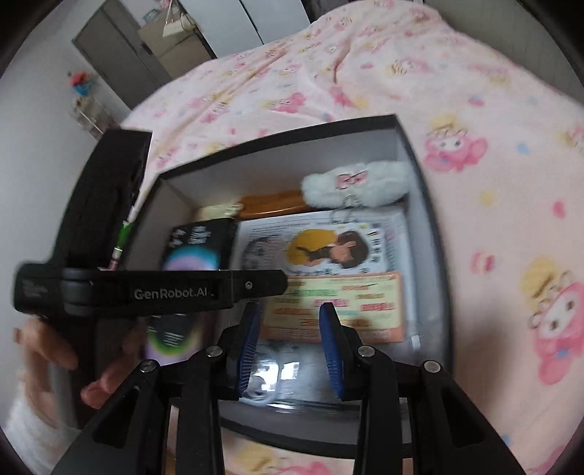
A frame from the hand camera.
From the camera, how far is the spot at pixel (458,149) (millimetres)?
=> Somewhere near 182 millimetres.
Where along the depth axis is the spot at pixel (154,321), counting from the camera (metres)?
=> The depth is 0.222 metres.
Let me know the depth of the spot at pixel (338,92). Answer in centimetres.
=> I'd estimate 29.5 centimetres.
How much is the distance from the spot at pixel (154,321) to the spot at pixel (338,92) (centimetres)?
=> They're about 42.1 centimetres apart.
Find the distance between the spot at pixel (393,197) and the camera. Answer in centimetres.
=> 17.8 centimetres or so.
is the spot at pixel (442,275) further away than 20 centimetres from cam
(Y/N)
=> N.
